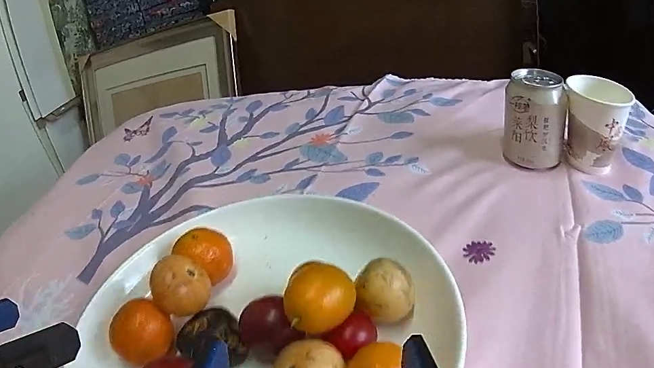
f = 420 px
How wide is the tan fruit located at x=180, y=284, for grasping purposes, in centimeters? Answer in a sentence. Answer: The span of the tan fruit located at x=180, y=284 from edge to edge is 4 centimeters.
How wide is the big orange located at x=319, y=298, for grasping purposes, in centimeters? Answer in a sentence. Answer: For the big orange located at x=319, y=298, the width is 4 centimeters.
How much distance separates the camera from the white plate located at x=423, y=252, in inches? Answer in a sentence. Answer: The z-distance from the camera to the white plate located at x=423, y=252 is 10 inches.
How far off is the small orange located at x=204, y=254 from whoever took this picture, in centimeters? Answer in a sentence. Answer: The small orange located at x=204, y=254 is at a depth of 29 centimeters.
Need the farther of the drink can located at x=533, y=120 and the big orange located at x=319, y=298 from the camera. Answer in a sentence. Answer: Between the drink can located at x=533, y=120 and the big orange located at x=319, y=298, the more distant from the lens is the drink can.
